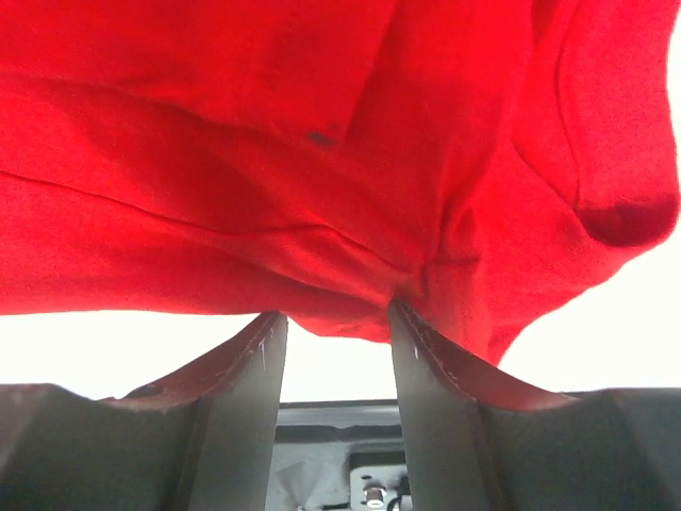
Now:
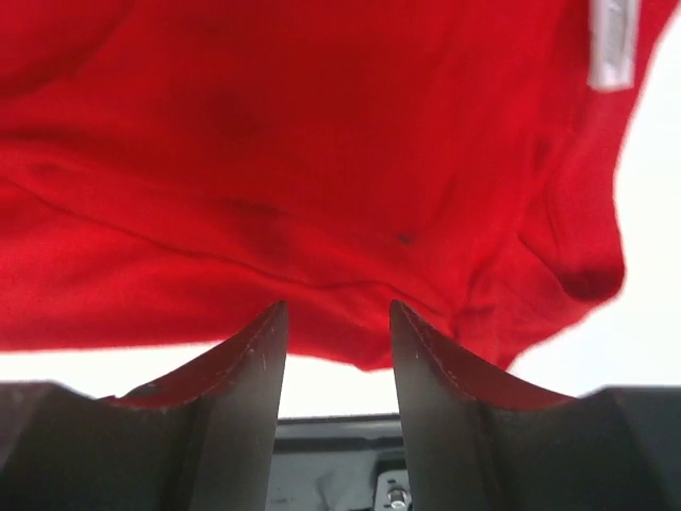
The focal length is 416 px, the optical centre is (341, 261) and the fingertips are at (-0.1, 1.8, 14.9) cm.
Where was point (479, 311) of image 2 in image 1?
[457, 261]
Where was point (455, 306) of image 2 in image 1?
[424, 254]
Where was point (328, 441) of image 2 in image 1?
[290, 431]
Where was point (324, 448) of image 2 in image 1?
[286, 439]
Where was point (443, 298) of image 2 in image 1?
[406, 245]
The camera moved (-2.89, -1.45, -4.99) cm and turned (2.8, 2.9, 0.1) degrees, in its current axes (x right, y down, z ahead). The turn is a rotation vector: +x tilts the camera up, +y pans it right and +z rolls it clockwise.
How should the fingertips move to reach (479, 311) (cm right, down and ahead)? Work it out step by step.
In image 1: (457, 261)
Lens distortion: small
Without the rotation = (457, 261) rotated by (-2.8, -2.9, -0.1) degrees = (435, 281)
Shift in x = 435 - 479 = -44 px
Pixels from centre = 435 - 341 = 94 px
Depth = (focal length × move right - pixels from centre × move ahead) / shift = (416 × (-2.89) - 94 × (-4.99)) / (-44) = (-1202.24 - (-469.06)) / (-44) = -733.18 / (-44) = 16.7 cm
Right of the camera = (x - centre x) × depth / focal length = (479 - 341) × 16.7 / 416 = 5.5 cm
Down from the camera = (y - centre y) × depth / focal length = (311 - 261) × 16.7 / 416 = 2.0 cm
Offset = (right, down, depth) - fingertips = (5.5, 2.0, 16.7) - (-0.1, 1.8, 14.9) = (5.6, 0.2, 1.8) cm
Between the fingers? no
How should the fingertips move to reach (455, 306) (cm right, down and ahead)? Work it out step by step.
In image 1: (424, 254)
Lens distortion: small
Without the rotation = (424, 254) rotated by (-2.8, -2.9, -0.1) degrees = (402, 274)
Shift in x = 402 - 455 = -53 px
Pixels from centre = 402 - 341 = 61 px
Depth = (focal length × move right - pixels from centre × move ahead) / shift = (416 × (-2.89) - 61 × (-4.99)) / (-53) = (-1202.24 - (-304.39)) / (-53) = -897.85 / (-53) = 16.9 cm
Right of the camera = (x - centre x) × depth / focal length = (455 - 341) × 16.9 / 416 = 4.6 cm
Down from the camera = (y - centre y) × depth / focal length = (306 - 261) × 16.9 / 416 = 1.8 cm
Offset = (right, down, depth) - fingertips = (4.6, 1.8, 16.9) - (-0.1, 1.8, 14.9) = (4.7, 0.0, 2.0) cm
Between the fingers? maybe
